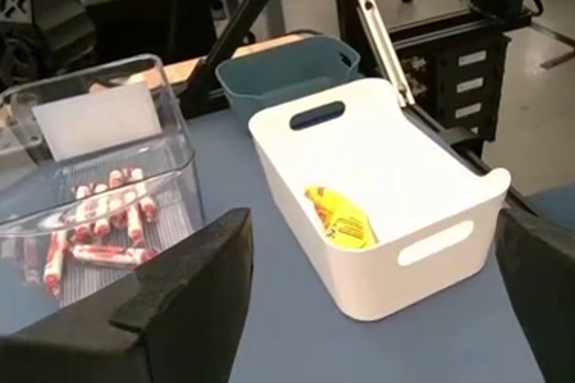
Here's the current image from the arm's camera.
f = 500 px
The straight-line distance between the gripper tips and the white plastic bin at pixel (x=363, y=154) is 37.2 cm.
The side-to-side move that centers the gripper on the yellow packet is 0.2 cm to the left.
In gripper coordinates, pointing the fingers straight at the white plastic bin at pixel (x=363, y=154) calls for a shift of 1.9 cm to the right and 10.9 cm down.
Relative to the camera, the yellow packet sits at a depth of 37.6 cm.
